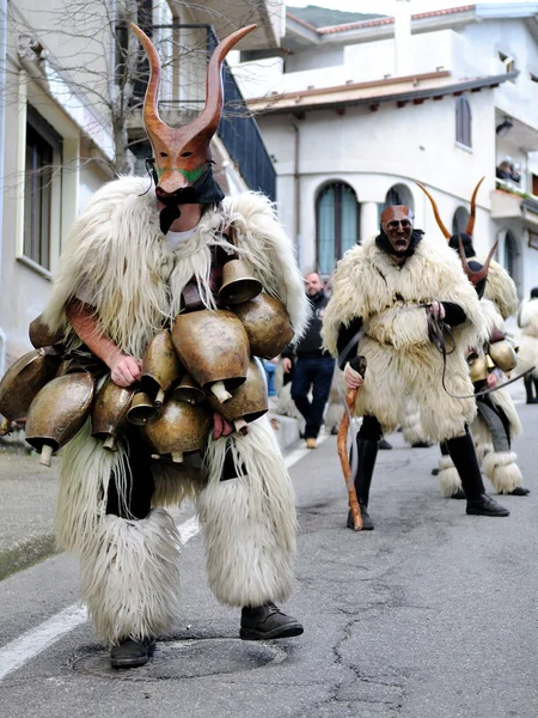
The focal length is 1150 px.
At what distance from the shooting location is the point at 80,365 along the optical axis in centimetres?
415

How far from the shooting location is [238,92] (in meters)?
14.5

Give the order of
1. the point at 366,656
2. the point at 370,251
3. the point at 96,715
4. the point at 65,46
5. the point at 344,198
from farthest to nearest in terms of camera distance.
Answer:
the point at 344,198 → the point at 65,46 → the point at 370,251 → the point at 366,656 → the point at 96,715

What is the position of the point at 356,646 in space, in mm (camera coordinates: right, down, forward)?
(326, 1067, 4277)

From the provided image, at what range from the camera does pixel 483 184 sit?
4022 cm

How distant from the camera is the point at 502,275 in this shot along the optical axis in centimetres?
941

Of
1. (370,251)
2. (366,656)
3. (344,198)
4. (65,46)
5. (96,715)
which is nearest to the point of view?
(96,715)

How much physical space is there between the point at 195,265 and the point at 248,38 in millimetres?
19938

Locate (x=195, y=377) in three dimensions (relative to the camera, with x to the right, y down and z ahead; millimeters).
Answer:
(-250, 63, 3920)

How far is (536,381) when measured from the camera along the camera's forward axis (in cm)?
2058

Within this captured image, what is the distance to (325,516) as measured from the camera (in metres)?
7.89

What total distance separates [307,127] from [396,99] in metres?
2.90

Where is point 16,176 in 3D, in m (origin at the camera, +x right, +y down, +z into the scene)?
(-2.78, -2.00, 12.65)

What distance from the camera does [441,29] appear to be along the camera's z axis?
1697 inches

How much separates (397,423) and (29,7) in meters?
8.14

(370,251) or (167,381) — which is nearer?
(167,381)

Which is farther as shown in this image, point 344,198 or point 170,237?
point 344,198

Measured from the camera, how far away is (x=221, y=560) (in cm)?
407

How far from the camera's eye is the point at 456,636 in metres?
4.41

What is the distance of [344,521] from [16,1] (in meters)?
7.92

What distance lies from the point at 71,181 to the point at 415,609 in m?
11.7

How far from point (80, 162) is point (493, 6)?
30513mm

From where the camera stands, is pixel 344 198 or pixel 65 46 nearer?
pixel 65 46
